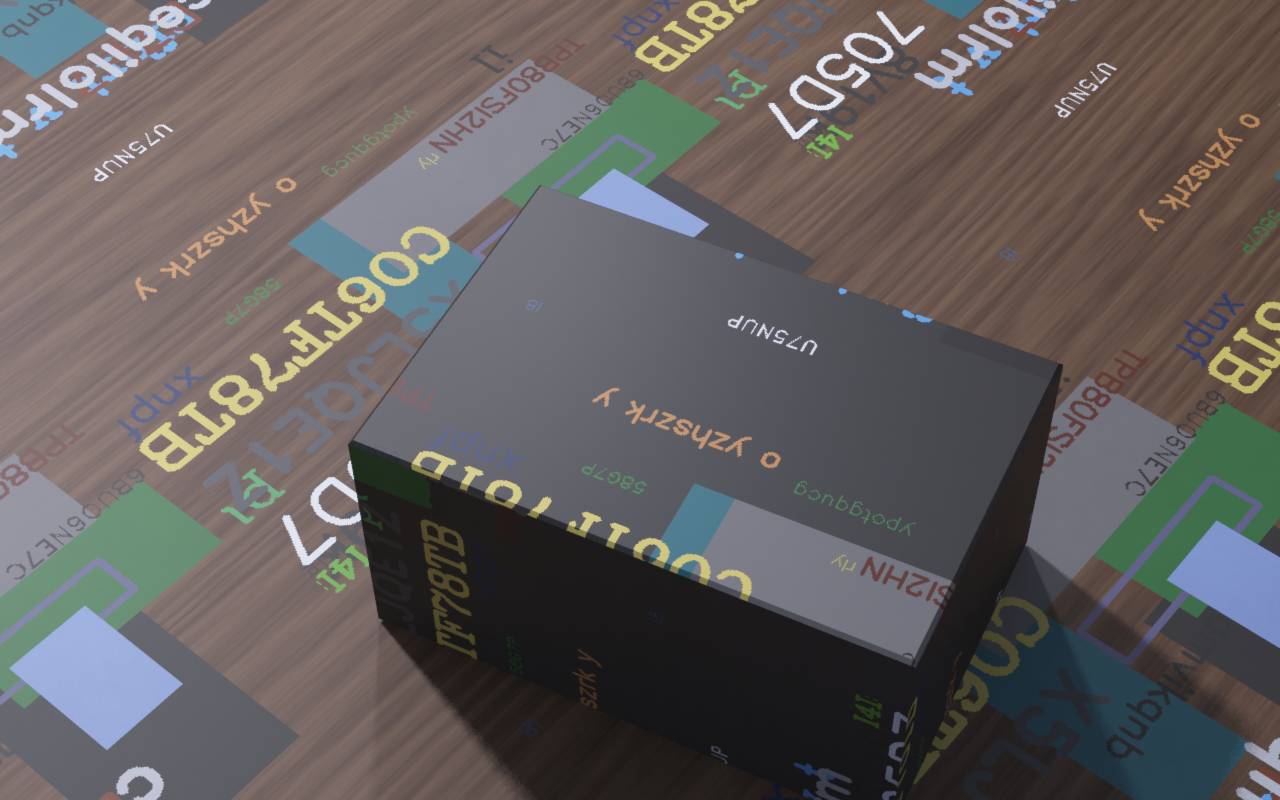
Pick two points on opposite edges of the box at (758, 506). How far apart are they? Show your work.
True span: about 13.0 cm
Endpoints: (409, 361), (996, 606)
Apparent span = sqrt((996 - 409)^2 + (606 - 361)^2) = 636 px
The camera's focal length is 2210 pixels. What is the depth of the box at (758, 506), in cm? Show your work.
Depth = focal length * true span / apparent span = 2210 * 13.0 / 636 = 45.2 cm
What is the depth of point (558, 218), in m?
0.459
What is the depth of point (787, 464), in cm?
41.6
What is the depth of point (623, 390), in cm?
42.8
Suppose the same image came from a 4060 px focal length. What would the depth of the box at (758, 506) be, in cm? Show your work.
Depth = focal length * true span / apparent span = 4060 * 13.0 / 636 = 83.0 cm
